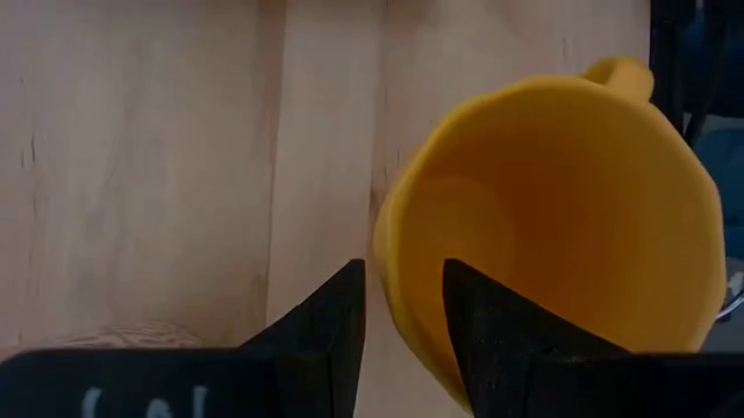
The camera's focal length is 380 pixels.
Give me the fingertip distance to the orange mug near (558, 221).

about 7 centimeters

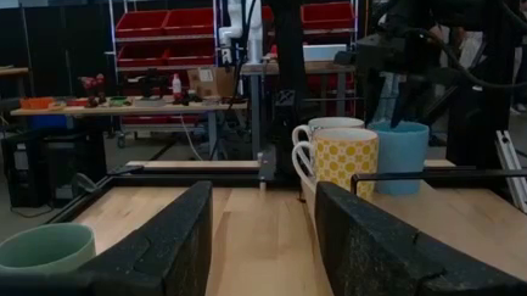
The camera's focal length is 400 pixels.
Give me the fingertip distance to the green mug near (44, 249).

about 36 centimeters

